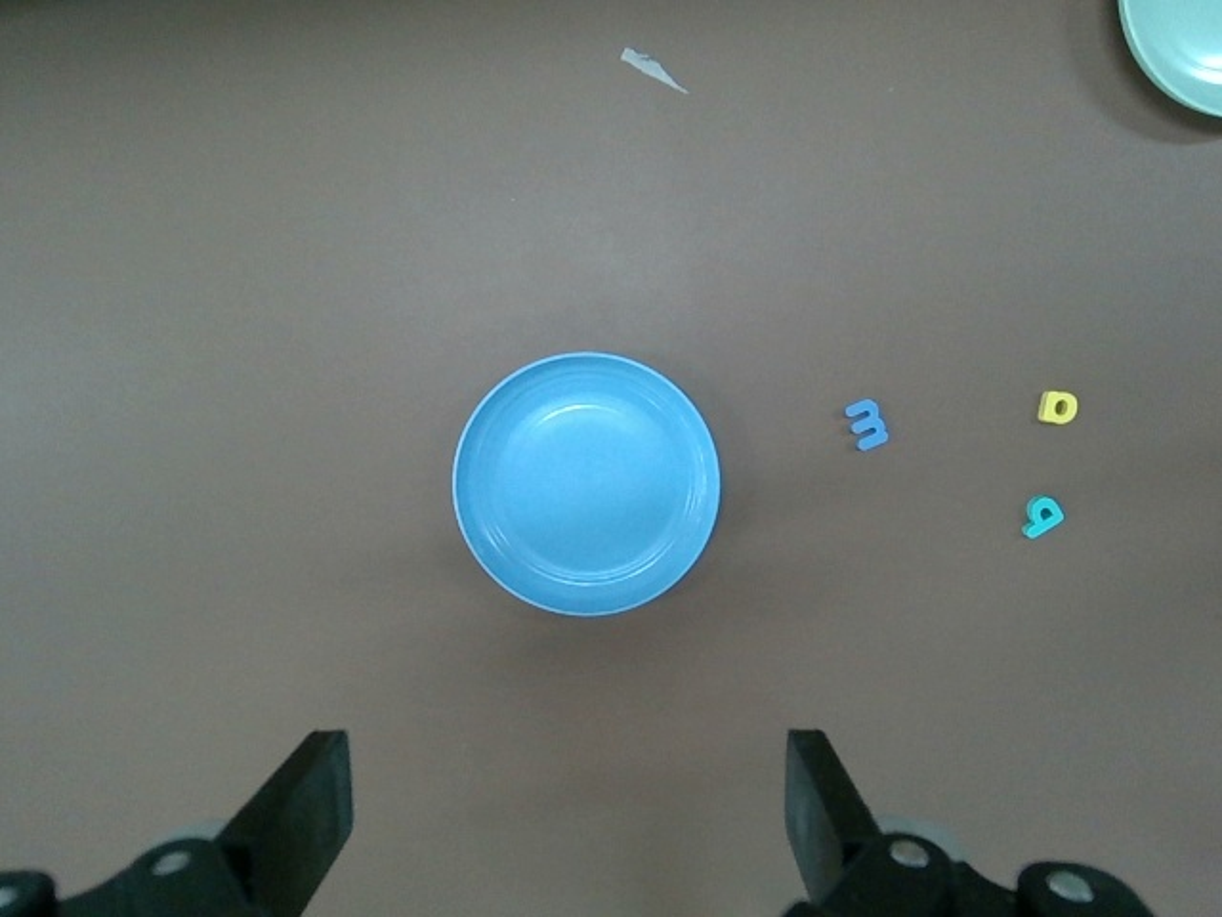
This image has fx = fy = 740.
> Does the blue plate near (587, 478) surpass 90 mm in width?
yes
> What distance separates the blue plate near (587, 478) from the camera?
0.565 m
